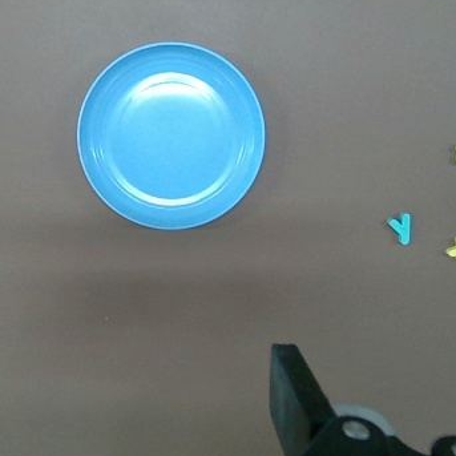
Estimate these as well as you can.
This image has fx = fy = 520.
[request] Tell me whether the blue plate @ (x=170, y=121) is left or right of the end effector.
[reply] right
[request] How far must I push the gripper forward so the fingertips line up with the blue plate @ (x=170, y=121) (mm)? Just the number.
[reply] 403
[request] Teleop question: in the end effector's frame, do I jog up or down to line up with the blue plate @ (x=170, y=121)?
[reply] up
